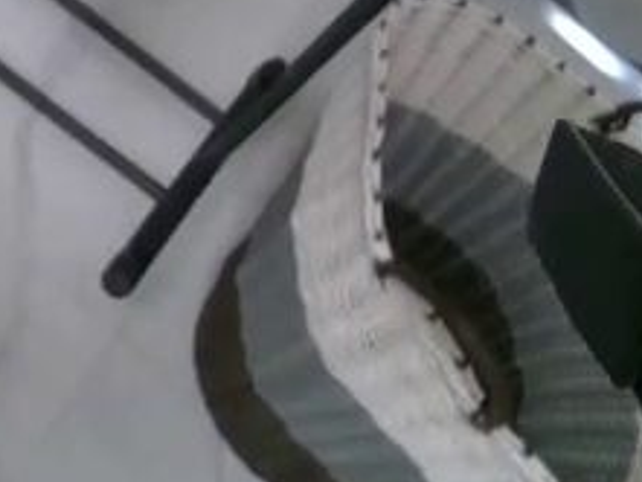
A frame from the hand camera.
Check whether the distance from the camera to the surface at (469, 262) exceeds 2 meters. No
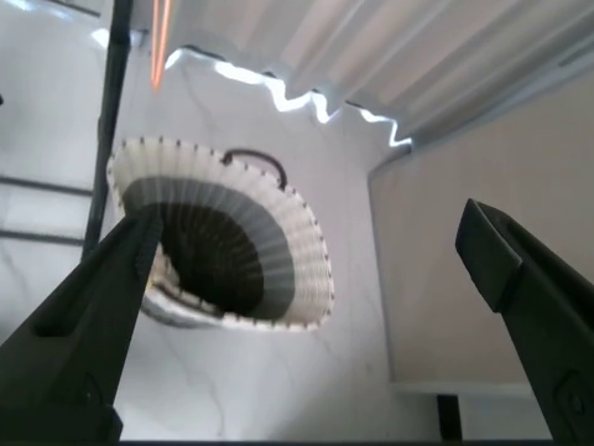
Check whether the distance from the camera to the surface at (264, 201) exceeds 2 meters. No
